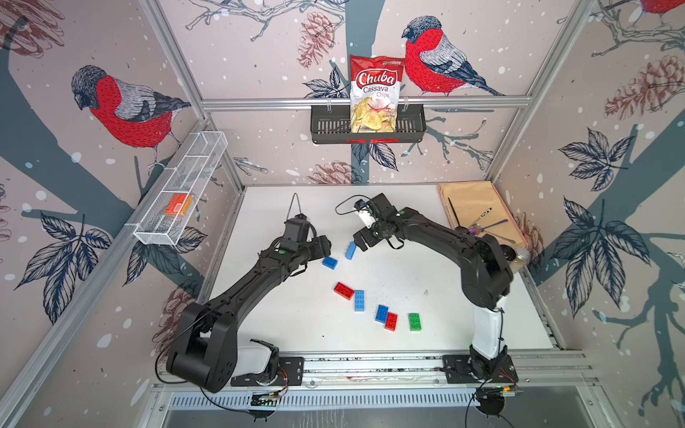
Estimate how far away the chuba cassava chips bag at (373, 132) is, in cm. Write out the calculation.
Actual size ≈ 14.8 cm
Edge pixels: (352, 132), (394, 133)
Apparent size = √((394 - 352)² + (133 - 132)²) = 42 px
Focal length ≈ 260 px
Distance = focal length · actual size / apparent size = 260 · 14.8 / 42 = 91.6 cm
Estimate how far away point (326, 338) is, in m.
0.815
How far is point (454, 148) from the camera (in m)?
1.166
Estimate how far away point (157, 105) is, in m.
0.777
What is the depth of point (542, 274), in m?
0.929
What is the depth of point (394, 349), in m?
0.799
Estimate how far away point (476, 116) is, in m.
1.045
